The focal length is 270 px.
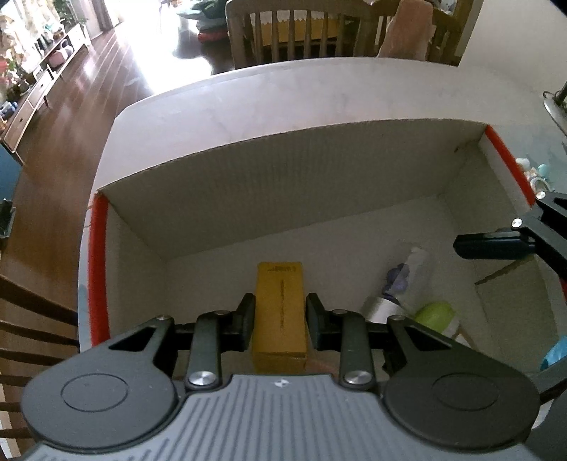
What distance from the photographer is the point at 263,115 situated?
295 mm

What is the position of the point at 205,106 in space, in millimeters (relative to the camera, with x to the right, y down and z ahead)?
(-98, -169, 306)

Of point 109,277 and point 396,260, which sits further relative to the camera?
point 396,260

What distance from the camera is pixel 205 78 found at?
1.100 ft

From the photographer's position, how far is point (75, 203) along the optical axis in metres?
1.164

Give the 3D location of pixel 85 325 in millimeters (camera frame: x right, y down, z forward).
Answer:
(-183, 83, 191)

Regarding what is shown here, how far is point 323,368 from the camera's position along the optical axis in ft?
0.555

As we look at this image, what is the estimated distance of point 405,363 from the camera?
0.064 m

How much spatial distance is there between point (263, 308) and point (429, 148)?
0.163m

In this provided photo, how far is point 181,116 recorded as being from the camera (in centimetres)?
30.0

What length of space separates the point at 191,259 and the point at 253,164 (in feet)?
0.352

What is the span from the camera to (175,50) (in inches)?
72.63

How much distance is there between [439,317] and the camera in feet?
0.499

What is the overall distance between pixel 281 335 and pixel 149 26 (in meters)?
3.877

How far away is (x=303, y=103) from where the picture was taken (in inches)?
12.00

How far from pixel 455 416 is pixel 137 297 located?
16.2 centimetres

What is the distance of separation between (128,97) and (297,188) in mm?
2080

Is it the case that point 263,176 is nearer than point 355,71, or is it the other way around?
point 263,176

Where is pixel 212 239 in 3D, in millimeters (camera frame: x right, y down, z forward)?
(-53, 2, 204)

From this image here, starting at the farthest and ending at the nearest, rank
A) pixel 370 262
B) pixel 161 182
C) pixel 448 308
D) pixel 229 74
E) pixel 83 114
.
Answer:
pixel 83 114 → pixel 229 74 → pixel 370 262 → pixel 448 308 → pixel 161 182

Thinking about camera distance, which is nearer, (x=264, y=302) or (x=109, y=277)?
(x=109, y=277)

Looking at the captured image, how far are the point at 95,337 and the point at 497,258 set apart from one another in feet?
0.708

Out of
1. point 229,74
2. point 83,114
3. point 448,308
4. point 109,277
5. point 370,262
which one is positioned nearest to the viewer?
point 109,277
